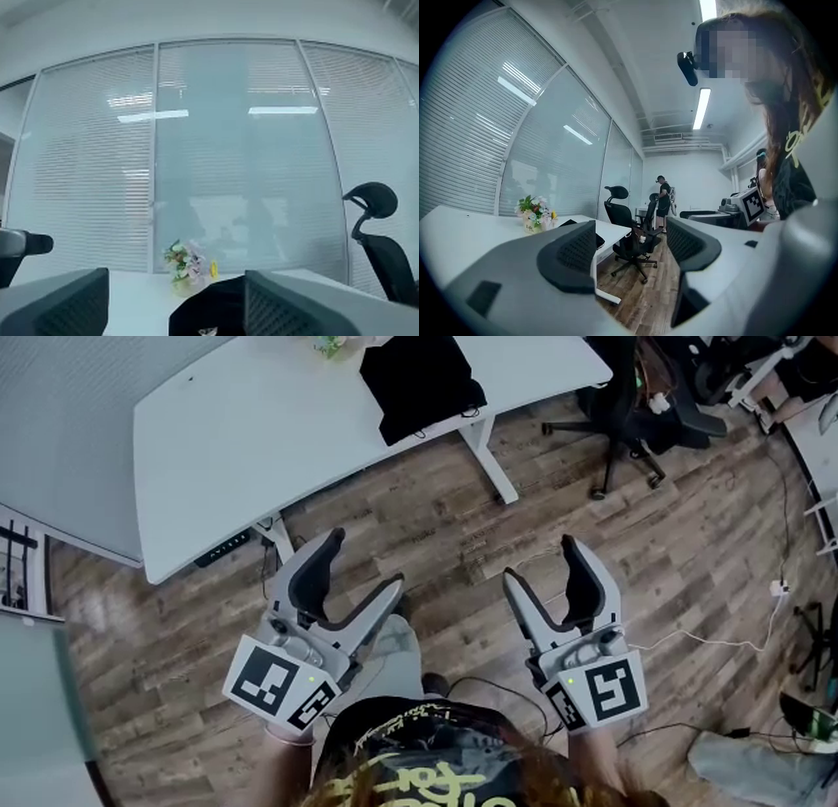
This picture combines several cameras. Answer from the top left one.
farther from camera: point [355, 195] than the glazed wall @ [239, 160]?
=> no
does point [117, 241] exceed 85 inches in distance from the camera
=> no
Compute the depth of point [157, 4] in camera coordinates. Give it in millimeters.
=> Roughly 1513 millimeters.
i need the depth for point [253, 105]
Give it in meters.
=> 1.231 meters.
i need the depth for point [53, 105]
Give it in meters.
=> The camera is 1.205 meters from point [53, 105].
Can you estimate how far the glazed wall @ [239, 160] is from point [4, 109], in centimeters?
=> Roughly 223.4 centimeters.
